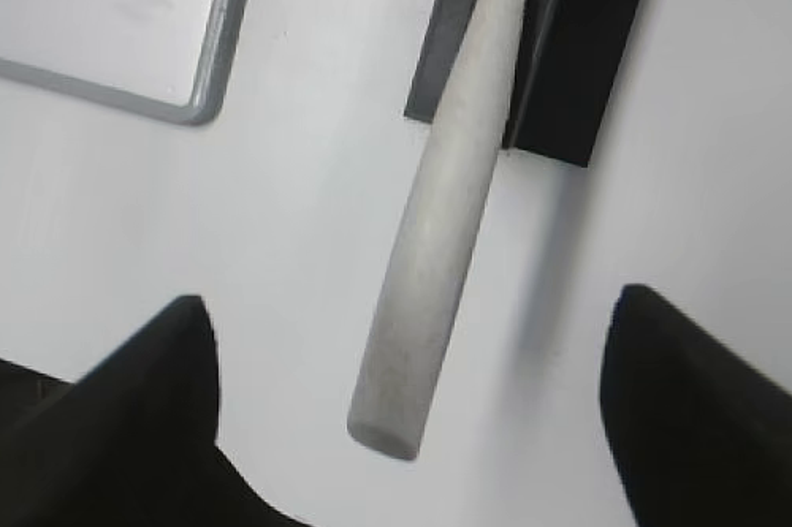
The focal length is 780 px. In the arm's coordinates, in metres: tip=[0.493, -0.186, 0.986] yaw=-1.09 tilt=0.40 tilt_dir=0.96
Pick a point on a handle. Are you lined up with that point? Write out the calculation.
Handle: at (433, 252)
Spot straight below the gripper: (460, 279)
Gap right in the image ≈ -0.006 m
Gap up in the image ≈ 0.006 m
Image right, in the arm's axes = (cos(yaw), sin(yaw)) = (cos(-1.09), sin(-1.09)) = (0.462, -0.887)
Image up, in the arm's axes = (-sin(yaw), cos(yaw)) = (0.887, 0.462)
Move = gap right × image right + gap up × image up = -0.006 × (0.462, -0.887) + 0.006 × (0.887, 0.462) = (0.003, 0.008) m
Goal = tip + move = (0.493, -0.186) + (0.003, 0.008) = (0.496, -0.178) m
Length of the move = √(0.003² + 0.008²) = 0.009 m
Lined up (within 0.02 m)? 0.009 < 0.02, so yes
